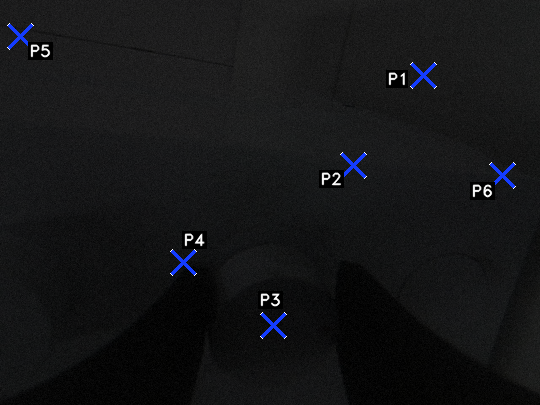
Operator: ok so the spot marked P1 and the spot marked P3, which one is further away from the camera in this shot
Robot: The spot marked P1
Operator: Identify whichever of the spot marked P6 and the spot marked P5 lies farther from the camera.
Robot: The spot marked P5
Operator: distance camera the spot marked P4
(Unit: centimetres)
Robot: 12.1 centimeters
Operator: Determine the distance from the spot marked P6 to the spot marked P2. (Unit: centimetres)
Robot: 5.3 centimeters
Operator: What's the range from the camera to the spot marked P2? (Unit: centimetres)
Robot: 12.3 centimeters
